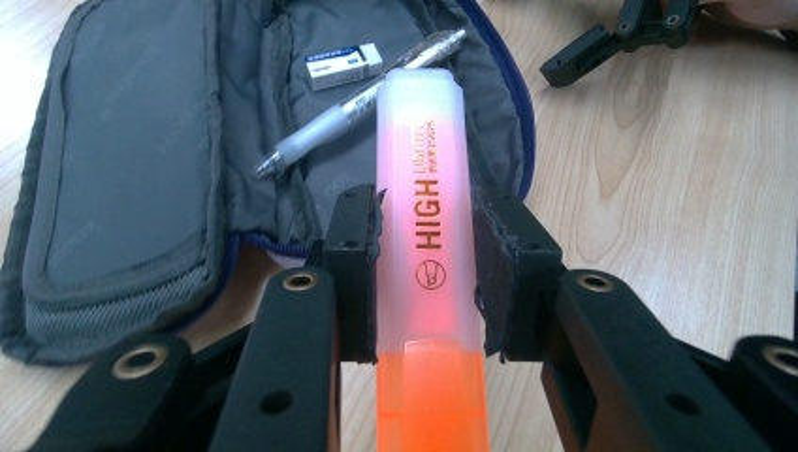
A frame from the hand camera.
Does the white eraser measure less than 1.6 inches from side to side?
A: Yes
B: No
A
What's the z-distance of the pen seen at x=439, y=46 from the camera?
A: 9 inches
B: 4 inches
A
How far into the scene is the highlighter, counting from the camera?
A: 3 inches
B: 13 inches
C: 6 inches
A
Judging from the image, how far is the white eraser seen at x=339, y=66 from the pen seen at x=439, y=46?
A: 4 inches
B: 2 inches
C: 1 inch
B
